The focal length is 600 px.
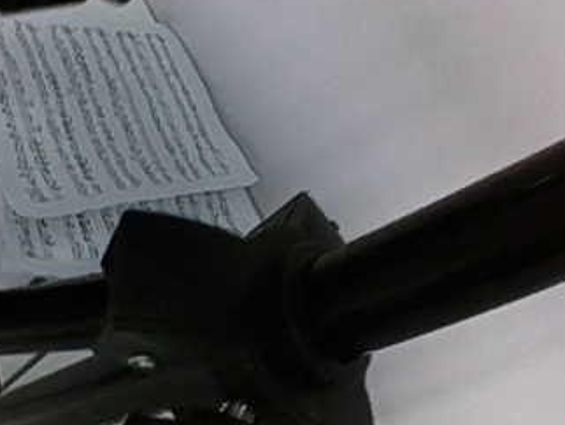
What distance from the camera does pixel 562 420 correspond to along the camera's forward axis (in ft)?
1.812

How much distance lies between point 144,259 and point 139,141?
0.464 metres

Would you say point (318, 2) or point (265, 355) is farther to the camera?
point (318, 2)

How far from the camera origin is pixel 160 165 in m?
0.547

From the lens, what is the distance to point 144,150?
54.0 centimetres

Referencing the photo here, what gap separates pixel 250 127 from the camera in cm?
64.7

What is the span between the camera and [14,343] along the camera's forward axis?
104 mm

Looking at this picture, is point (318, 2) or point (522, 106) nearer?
point (522, 106)

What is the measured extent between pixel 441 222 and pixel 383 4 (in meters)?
0.508

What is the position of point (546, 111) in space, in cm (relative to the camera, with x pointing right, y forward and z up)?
(23.6, 50.0, 9.0)

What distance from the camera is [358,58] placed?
57.1cm

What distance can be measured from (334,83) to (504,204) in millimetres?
529

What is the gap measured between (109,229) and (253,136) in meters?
0.230

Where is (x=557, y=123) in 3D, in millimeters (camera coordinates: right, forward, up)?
(245, 498, 79)

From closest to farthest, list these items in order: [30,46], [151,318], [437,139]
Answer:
[151,318]
[30,46]
[437,139]

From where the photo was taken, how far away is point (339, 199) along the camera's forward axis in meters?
0.619

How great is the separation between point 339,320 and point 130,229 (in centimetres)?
3.7

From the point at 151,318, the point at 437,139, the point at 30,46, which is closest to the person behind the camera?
the point at 151,318

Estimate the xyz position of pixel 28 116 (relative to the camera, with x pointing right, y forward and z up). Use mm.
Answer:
(-201, 447, 78)

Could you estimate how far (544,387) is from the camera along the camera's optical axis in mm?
556

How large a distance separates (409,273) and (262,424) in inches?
1.37

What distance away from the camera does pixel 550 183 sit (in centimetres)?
7.4
